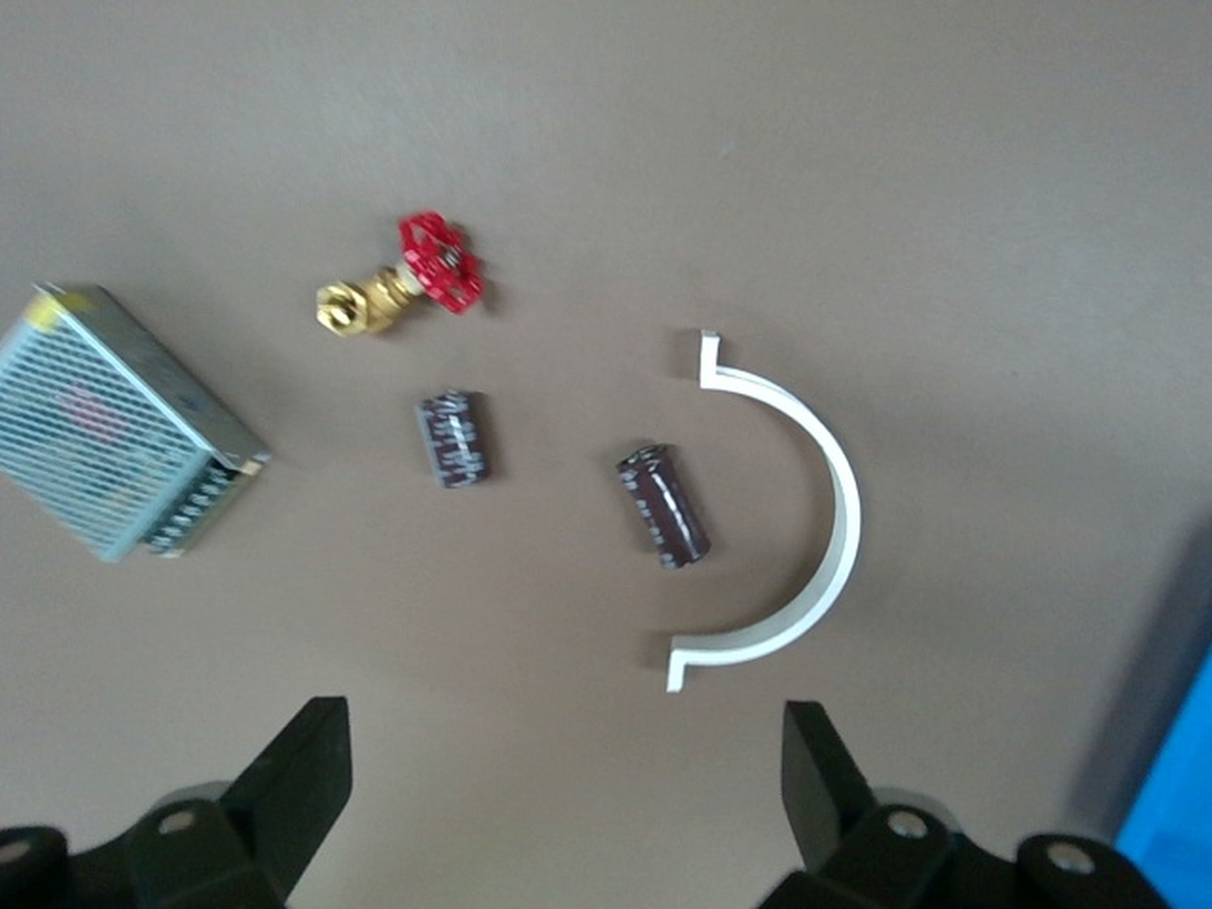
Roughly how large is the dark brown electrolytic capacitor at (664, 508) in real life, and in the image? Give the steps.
Physical size ≈ 6.5 cm
Endpoints: (639, 449), (687, 562)
Apparent size = √((687 - 639)² + (562 - 449)²) = 123 px
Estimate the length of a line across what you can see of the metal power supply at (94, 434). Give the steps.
Physical size ≈ 10.8 cm
Endpoints: (35, 498), (171, 355)
Apparent size = √((171 - 35)² + (498 - 355)²) = 197 px
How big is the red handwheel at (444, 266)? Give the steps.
Physical size ≈ 5.0 cm
Endpoints: (411, 216), (471, 306)
Apparent size = √((471 - 411)² + (306 - 216)²) = 108 px
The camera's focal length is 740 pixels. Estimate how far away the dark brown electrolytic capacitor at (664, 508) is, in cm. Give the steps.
Depth = focal length × physical size / apparent size = 740 × 6.5 / 123 = 39.1 cm
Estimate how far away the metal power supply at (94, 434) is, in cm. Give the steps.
Depth = focal length × physical size / apparent size = 740 × 10.8 / 197 = 40.6 cm
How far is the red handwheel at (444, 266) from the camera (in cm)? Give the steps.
Depth = focal length × physical size / apparent size = 740 × 5.0 / 108 = 34.3 cm
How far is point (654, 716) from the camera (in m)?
0.448
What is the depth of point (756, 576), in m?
0.418
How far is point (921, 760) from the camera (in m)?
0.443
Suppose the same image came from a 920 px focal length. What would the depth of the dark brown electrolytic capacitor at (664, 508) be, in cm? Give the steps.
Depth = focal length × physical size / apparent size = 920 × 6.5 / 123 = 48.6 cm
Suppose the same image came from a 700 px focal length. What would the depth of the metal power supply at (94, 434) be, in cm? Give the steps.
Depth = focal length × physical size / apparent size = 700 × 10.8 / 197 = 38.4 cm
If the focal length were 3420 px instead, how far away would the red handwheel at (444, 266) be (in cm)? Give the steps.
Depth = focal length × physical size / apparent size = 3420 × 5.0 / 108 = 158.3 cm
